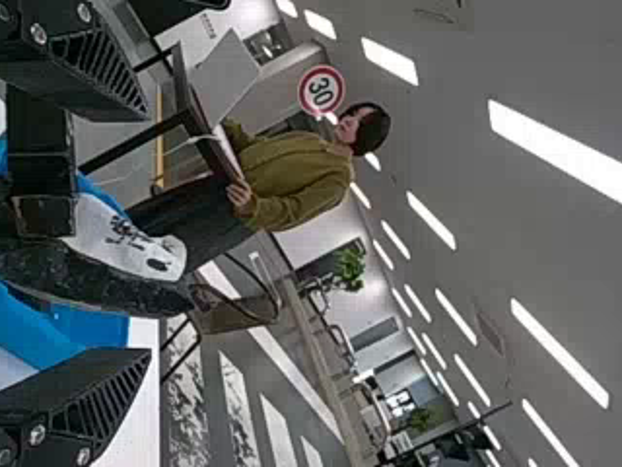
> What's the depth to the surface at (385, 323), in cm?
It's 879.9 centimeters away.
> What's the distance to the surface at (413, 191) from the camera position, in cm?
Roughly 655.5 centimeters.
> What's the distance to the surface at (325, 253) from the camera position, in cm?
845.2 centimeters from the camera.
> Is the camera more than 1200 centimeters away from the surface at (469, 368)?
no
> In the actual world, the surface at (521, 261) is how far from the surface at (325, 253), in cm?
My estimate is 456.7 centimeters.
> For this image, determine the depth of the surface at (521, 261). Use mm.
Approximately 4271 millimeters.
